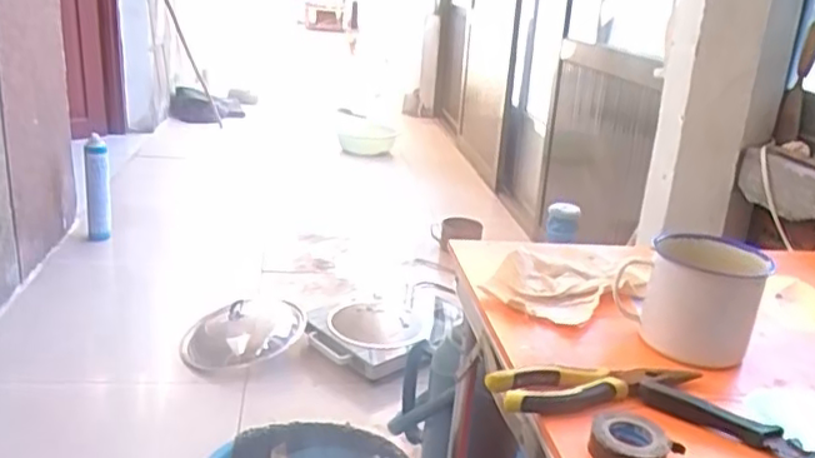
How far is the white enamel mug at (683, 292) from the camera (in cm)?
68.4
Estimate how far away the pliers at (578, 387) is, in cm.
59.5
